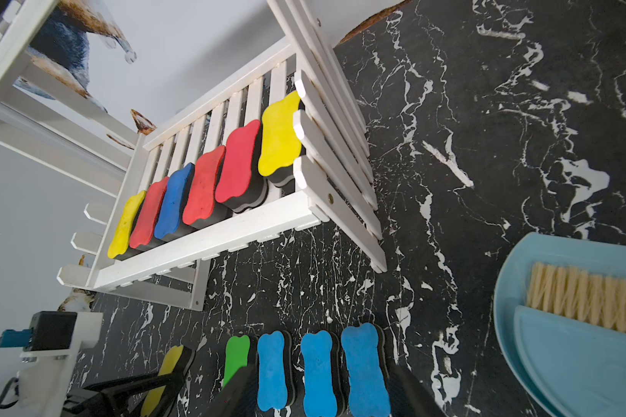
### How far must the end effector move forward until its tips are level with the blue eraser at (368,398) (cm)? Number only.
7.6

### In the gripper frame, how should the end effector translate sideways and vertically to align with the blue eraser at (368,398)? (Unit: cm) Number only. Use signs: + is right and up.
3.8, -13.0

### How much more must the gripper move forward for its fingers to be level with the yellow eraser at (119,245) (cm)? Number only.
16.5

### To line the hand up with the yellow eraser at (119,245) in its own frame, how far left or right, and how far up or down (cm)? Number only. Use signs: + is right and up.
-21.1, -4.1

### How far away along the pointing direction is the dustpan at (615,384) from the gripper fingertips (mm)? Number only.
42

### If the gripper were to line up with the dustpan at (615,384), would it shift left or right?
right

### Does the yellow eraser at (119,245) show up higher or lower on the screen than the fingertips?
higher

